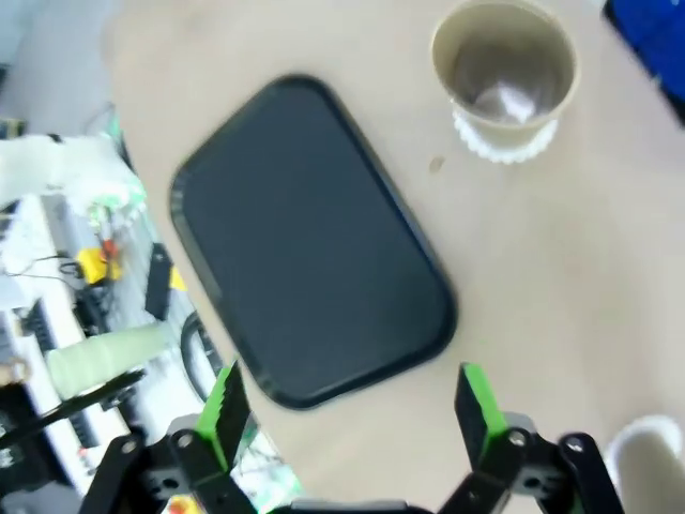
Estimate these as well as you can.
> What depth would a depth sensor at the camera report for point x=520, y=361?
approximately 346 millimeters
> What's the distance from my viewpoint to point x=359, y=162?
approximately 373 millimeters
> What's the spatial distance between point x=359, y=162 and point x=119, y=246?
approximately 638 millimeters
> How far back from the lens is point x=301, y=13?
approximately 379 millimeters
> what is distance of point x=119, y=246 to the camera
approximately 750 millimeters
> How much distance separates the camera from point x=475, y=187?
approximately 340 millimeters
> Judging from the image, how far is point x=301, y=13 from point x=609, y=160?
approximately 361 millimeters
